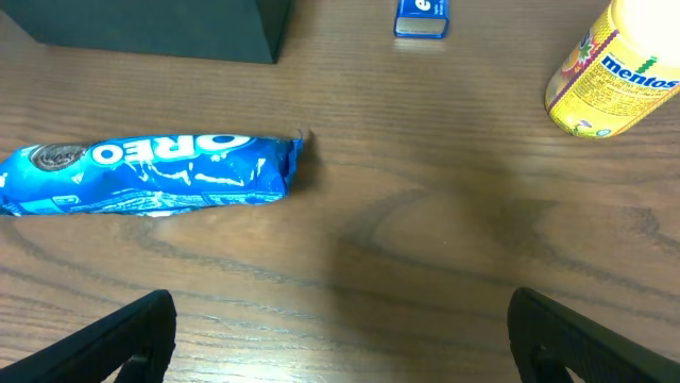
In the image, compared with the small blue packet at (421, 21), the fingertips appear lower.
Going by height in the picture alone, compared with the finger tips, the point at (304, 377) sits lower.
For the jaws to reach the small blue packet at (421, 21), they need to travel 6.0 cm right, 7.9 cm up and 20.8 cm forward.
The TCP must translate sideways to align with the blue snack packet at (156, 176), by 9.7 cm left.
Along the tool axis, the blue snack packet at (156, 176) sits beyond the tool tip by 9.7 cm.
